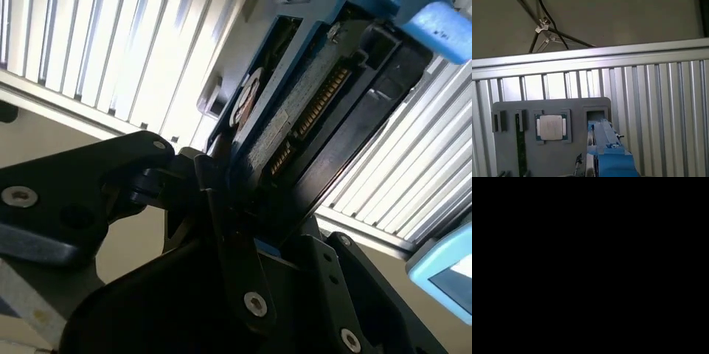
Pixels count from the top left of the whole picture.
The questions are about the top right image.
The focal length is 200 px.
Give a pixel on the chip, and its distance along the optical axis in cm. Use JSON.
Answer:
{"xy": [552, 127], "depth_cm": 33.6}

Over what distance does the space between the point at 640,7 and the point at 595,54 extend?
3.064 ft

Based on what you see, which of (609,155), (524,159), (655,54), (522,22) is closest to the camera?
(609,155)

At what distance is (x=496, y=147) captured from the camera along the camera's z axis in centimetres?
34.7

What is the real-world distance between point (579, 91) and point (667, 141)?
0.598ft

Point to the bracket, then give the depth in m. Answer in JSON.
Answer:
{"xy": [613, 176], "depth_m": 0.101}

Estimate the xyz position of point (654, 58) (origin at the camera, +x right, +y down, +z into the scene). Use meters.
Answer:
(0.112, -0.053, 0.363)

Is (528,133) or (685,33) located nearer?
(528,133)

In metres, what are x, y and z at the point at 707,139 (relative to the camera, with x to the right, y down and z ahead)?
(0.213, 0.094, 0.362)

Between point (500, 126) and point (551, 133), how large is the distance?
0.275 feet

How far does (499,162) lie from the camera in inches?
13.68

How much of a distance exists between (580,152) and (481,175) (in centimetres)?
18.5

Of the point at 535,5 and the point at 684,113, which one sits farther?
the point at 535,5

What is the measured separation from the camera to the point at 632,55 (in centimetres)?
36.4

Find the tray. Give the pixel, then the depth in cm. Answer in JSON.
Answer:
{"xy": [552, 158], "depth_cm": 34.8}

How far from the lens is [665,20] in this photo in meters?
1.158

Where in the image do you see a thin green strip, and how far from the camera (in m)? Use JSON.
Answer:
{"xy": [518, 140], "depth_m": 0.327}

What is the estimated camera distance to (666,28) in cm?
115.5

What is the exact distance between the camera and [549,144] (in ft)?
1.140

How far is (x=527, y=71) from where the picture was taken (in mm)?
357

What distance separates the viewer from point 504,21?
1143 millimetres

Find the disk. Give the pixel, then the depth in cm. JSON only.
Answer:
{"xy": [603, 138], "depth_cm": 14.8}
